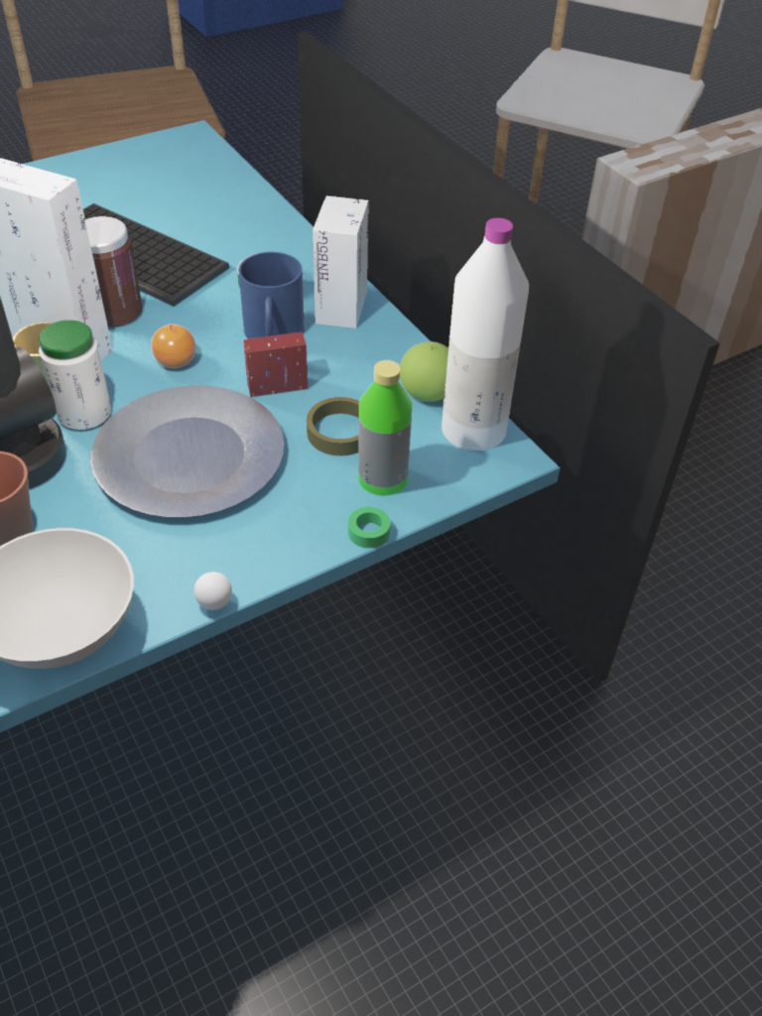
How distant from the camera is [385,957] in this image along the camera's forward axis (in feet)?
5.018

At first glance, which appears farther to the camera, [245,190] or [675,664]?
[675,664]

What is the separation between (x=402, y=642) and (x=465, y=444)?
690mm

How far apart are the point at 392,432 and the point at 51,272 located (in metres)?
0.511

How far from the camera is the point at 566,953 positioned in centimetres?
154.0

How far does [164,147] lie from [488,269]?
0.981 meters

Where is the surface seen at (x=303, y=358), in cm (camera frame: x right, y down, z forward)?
(-10.6, -20.4, 137.6)

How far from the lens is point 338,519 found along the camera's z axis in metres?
1.249

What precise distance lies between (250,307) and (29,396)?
36.4cm

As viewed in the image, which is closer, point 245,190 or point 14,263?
point 14,263

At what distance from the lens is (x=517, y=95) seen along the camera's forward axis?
2517 millimetres

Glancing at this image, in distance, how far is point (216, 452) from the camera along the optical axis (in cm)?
131.9

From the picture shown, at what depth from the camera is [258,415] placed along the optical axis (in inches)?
53.43

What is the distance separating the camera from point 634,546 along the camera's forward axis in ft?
5.307

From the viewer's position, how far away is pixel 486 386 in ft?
4.134

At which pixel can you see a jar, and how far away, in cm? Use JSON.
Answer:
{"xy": [115, 270], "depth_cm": 143.3}

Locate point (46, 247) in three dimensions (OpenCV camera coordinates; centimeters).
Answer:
(-43.0, -33.4, 129.3)

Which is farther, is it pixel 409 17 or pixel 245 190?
pixel 409 17
